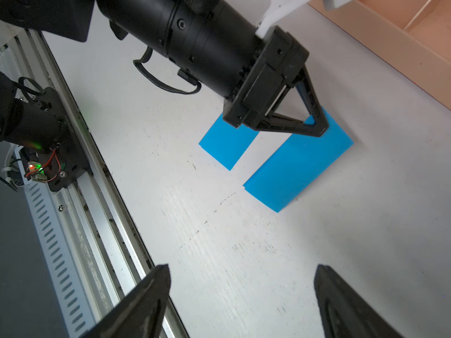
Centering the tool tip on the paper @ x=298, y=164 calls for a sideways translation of 6.5 cm right.
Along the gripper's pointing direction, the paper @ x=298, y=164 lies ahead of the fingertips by 13.0 cm.
